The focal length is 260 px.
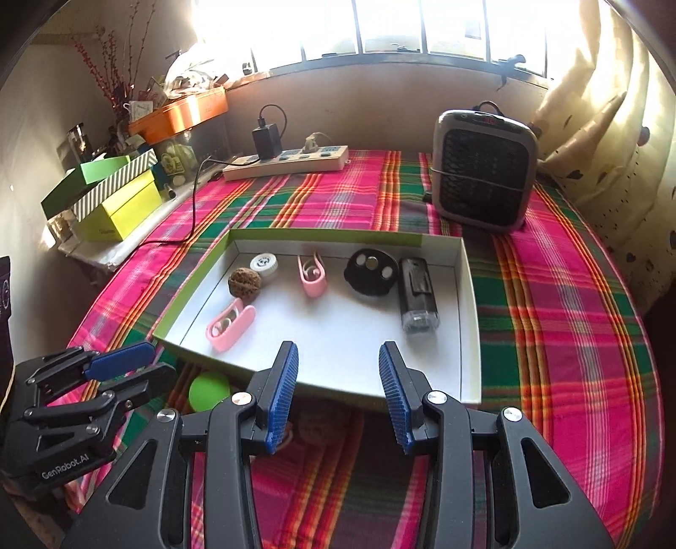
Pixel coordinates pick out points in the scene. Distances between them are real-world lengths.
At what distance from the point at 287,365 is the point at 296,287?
14.2cm

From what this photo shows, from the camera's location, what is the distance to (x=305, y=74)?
1.502ft

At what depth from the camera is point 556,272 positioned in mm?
209

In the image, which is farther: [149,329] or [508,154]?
[149,329]

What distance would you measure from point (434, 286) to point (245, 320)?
0.165 meters

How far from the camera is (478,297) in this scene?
206mm

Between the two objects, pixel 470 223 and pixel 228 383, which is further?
pixel 470 223

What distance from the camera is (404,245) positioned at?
22.8 centimetres

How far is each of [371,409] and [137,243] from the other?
1.569 ft

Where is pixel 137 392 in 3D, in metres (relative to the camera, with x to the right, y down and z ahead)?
(-0.107, 0.059, 0.100)

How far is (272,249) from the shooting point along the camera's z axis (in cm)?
27.2

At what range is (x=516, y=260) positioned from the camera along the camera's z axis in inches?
8.97

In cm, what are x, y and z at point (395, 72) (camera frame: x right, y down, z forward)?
(12.4, -44.3, 40.1)

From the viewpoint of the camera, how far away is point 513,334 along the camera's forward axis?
0.573 feet

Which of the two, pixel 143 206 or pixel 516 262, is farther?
pixel 143 206

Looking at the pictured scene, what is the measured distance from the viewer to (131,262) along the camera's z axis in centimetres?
32.9

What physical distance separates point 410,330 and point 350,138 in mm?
513
